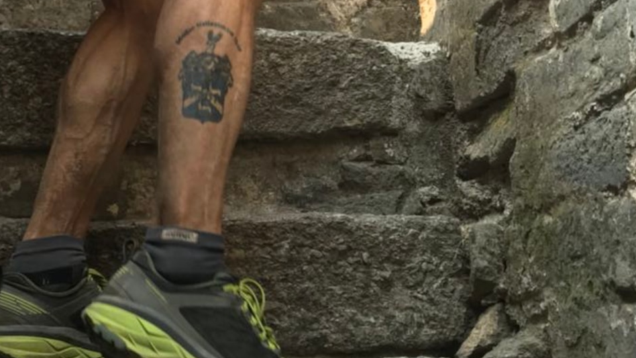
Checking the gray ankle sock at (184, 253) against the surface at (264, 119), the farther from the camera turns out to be the surface at (264, 119).
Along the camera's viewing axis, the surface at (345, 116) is 1.7m out.
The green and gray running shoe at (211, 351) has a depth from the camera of 1.3m.
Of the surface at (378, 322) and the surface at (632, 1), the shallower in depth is the surface at (632, 1).
